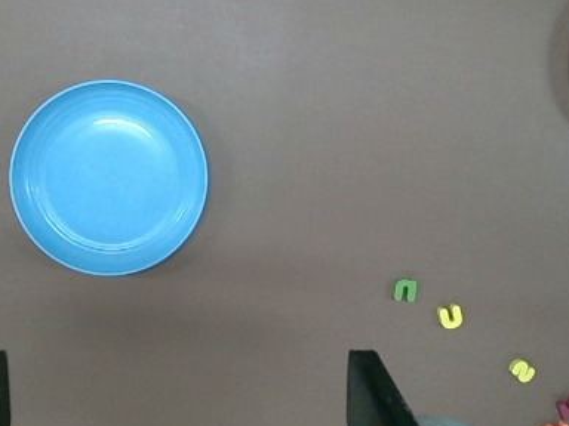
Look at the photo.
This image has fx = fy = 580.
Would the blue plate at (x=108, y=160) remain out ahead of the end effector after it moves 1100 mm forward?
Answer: no
